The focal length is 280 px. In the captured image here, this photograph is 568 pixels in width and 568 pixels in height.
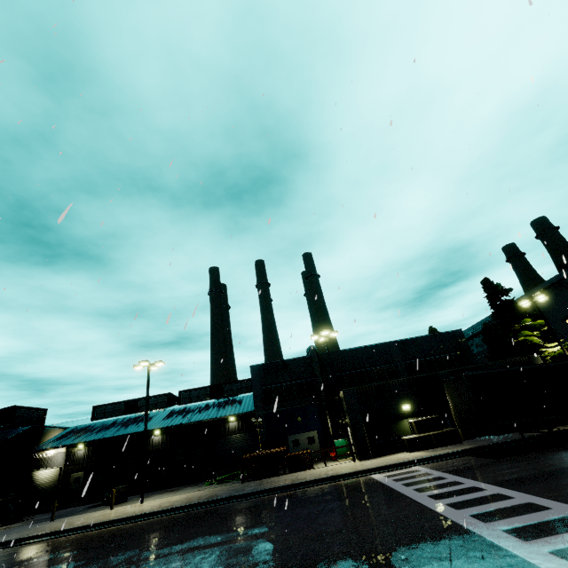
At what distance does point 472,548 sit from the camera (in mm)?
6211

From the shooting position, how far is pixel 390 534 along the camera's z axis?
304 inches

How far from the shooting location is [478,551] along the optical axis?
19.7ft

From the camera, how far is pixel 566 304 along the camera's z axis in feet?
131

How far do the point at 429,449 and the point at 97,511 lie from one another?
2412cm

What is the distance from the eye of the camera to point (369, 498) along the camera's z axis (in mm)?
11641

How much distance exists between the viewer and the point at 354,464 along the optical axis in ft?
64.3

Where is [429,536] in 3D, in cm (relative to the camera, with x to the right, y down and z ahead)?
(366, 637, 716)

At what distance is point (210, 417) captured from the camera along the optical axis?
31.1 m

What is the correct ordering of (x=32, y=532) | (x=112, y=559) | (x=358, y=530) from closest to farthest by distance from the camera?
1. (x=358, y=530)
2. (x=112, y=559)
3. (x=32, y=532)

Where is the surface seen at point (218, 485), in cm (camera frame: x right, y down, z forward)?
(-531, 1643, 2311)

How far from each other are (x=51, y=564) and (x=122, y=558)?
11.5 ft

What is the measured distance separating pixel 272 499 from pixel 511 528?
11.6m

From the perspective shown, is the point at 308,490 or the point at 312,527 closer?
the point at 312,527

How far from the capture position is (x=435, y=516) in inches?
329

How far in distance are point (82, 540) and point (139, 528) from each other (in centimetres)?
265

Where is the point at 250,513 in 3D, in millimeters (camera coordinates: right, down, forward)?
(-1505, 10375, 12844)

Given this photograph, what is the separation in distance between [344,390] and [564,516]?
16418 millimetres

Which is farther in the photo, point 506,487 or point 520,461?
point 520,461

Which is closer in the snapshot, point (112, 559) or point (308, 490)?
point (112, 559)

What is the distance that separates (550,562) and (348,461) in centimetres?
1800

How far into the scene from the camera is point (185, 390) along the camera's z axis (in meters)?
40.8

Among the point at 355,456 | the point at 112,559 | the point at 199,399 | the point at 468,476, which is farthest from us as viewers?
the point at 199,399
